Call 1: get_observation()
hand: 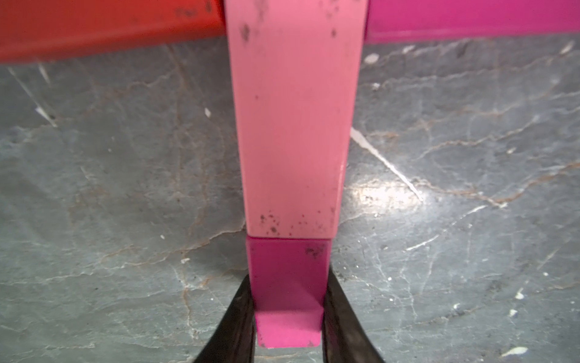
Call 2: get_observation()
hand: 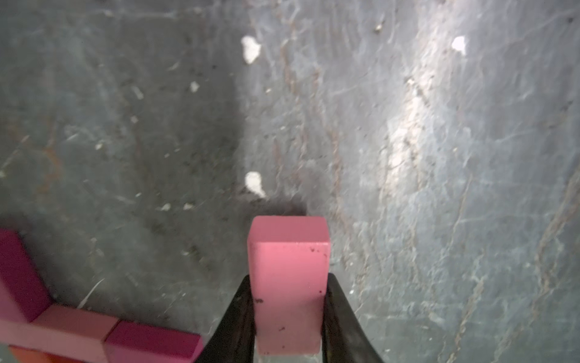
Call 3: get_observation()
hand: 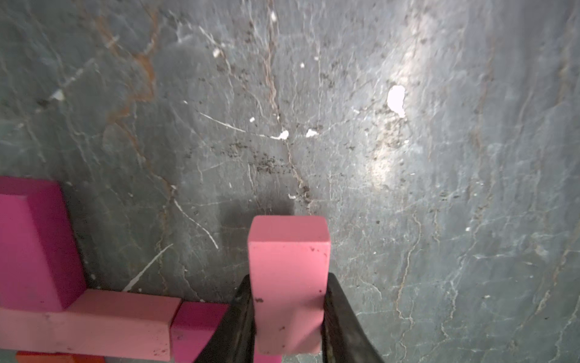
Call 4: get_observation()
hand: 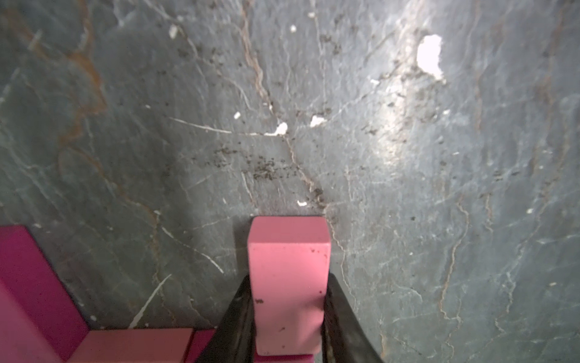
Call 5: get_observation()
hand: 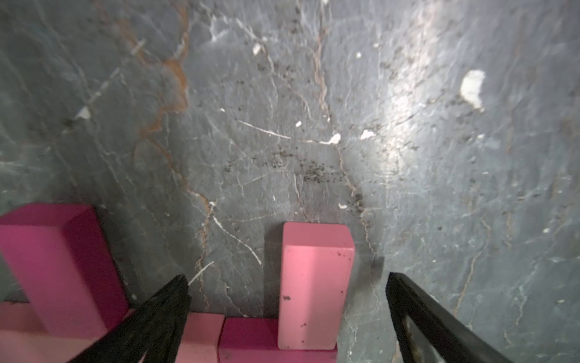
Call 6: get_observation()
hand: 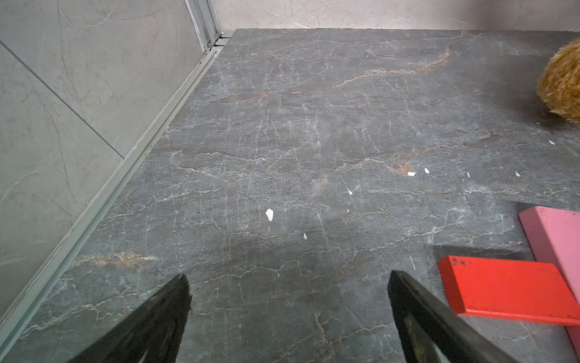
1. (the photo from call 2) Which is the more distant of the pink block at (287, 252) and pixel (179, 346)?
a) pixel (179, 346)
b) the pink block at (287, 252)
a)
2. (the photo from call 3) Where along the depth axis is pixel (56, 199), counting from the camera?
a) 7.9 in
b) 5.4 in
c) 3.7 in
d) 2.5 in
c)
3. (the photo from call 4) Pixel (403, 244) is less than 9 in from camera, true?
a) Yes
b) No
a)
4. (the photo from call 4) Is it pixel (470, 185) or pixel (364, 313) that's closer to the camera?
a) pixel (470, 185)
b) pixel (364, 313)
a)
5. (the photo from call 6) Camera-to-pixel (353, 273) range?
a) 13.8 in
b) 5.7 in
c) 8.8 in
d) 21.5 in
b)
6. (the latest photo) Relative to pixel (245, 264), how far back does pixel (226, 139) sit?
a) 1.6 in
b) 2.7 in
b)
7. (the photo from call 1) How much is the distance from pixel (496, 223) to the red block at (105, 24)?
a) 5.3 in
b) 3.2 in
a)
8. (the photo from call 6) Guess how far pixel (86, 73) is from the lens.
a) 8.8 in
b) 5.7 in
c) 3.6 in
a)
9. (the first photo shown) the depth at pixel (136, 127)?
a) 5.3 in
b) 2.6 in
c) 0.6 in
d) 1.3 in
b)
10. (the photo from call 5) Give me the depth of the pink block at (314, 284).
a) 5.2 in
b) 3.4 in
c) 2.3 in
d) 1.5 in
b)
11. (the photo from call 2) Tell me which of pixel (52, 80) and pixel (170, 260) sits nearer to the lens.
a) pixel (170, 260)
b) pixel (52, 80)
b)
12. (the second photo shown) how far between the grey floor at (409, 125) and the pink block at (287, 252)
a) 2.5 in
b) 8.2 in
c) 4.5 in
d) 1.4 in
a)
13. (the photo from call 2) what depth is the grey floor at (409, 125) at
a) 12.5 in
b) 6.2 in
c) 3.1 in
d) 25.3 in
c)
